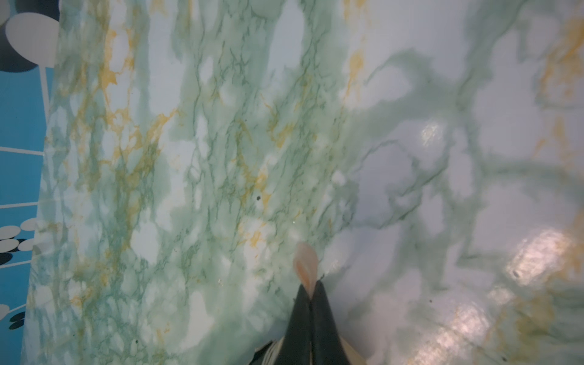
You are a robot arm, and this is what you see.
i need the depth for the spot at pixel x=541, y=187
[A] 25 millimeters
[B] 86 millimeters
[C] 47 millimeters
B
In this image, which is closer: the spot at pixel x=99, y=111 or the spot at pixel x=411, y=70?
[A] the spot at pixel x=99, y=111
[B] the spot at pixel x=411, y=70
B
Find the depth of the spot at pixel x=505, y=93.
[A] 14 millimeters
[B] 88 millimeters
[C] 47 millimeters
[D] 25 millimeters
B
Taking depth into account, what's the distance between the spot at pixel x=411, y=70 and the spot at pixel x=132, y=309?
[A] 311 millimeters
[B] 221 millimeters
A
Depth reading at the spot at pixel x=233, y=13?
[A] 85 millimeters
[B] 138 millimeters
B
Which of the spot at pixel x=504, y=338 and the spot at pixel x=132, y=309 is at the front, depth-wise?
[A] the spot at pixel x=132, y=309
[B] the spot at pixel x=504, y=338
B
